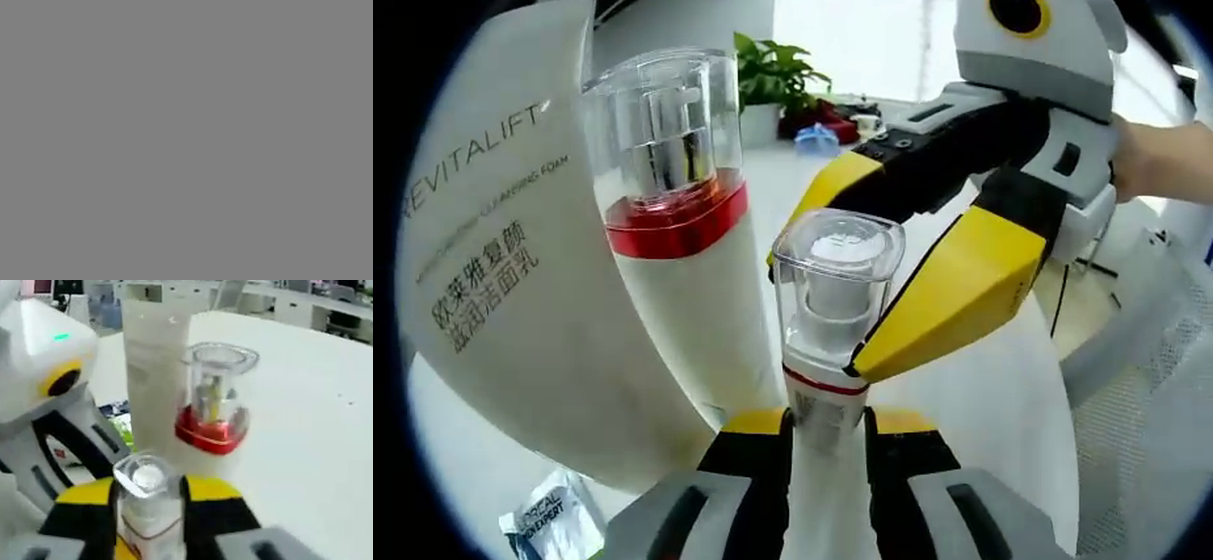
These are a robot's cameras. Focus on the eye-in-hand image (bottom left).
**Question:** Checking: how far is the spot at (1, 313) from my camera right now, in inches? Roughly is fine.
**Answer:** 3 in.

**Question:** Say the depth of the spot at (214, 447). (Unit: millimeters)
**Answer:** 126 mm.

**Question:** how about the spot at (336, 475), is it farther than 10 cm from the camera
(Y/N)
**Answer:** Y.

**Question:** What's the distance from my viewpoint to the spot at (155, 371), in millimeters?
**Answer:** 144 mm.

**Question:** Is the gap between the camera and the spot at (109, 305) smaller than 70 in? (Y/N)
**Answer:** N.

